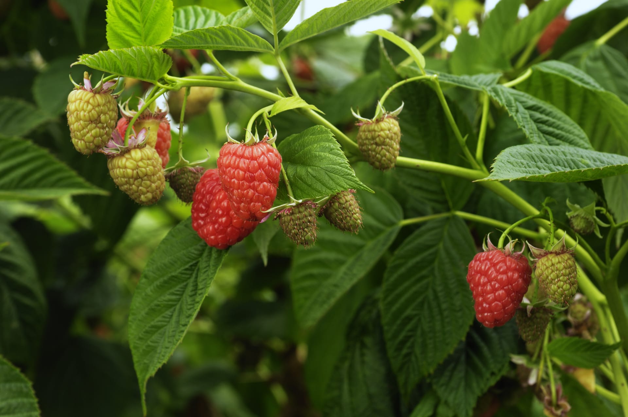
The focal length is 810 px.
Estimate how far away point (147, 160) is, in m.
0.244
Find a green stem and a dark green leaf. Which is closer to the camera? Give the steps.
Green stem: at (453, 123), depth ≈ 26.2 cm
Dark green leaf: at (426, 299), depth ≈ 30.0 cm
Compare the depths: 26.2 < 30.0
Closer: green stem
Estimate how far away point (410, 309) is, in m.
0.300
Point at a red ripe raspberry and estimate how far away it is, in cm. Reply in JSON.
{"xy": [498, 284], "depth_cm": 23.8}
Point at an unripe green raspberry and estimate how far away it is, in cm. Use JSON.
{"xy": [91, 118], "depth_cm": 23.4}
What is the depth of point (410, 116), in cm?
30.1
